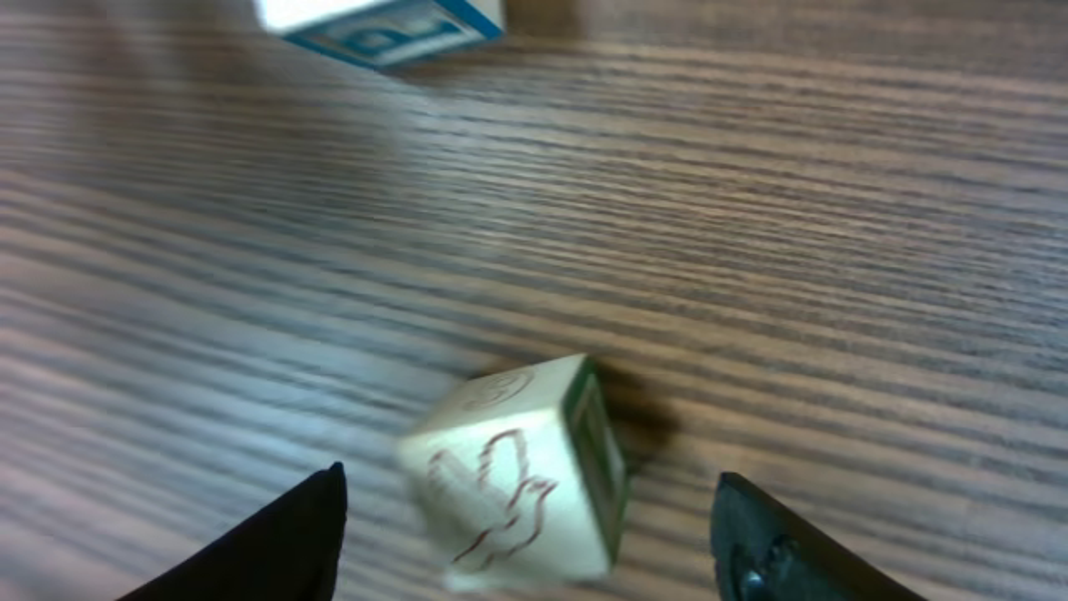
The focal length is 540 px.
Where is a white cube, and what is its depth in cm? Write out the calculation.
Location: (376, 34)
Endpoints: (276, 34), (501, 34)
Apparent size = 501 - 276 = 225 px
Actual size: about 3.8 cm
Distance from the camera = focal length * actual size / apparent size = 540 * 3.8 / 225 = 9.1 cm
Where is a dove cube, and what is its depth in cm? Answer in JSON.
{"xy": [509, 456], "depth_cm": 8.5}
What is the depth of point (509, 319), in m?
0.112
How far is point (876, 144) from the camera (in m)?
0.088
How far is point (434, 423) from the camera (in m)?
0.094
